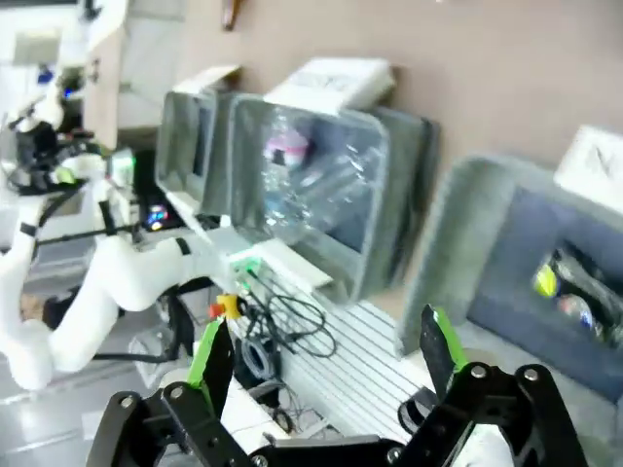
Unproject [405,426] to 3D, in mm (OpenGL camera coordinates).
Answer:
(153, -320, -537)

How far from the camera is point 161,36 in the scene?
5.649ft

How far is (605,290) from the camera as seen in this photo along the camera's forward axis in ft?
0.755

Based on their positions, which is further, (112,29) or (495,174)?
(112,29)

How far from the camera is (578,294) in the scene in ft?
0.795

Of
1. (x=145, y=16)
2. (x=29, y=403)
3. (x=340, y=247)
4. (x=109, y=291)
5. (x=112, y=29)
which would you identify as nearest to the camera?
(x=340, y=247)

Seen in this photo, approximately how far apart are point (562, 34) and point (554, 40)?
1.1 centimetres

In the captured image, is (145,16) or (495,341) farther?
(145,16)

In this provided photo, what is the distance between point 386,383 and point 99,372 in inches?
135.42

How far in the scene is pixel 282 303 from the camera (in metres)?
0.823

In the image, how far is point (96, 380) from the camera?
2831mm

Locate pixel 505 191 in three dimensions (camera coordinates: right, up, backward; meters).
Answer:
(0.183, 0.047, -0.307)

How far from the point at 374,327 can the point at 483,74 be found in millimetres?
478

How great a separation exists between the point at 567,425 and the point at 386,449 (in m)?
0.048

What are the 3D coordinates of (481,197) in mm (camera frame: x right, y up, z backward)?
(157, 41, -309)

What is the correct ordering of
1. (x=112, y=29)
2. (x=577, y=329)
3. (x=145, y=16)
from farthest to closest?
1. (x=145, y=16)
2. (x=112, y=29)
3. (x=577, y=329)

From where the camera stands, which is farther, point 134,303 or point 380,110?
point 134,303

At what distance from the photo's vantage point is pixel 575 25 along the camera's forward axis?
22.2 cm

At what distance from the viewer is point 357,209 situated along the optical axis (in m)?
0.454

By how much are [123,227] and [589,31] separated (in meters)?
1.791

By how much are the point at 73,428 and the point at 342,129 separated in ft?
11.156

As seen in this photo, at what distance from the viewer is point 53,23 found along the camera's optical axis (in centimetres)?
325.4

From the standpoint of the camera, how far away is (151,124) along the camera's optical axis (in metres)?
1.859
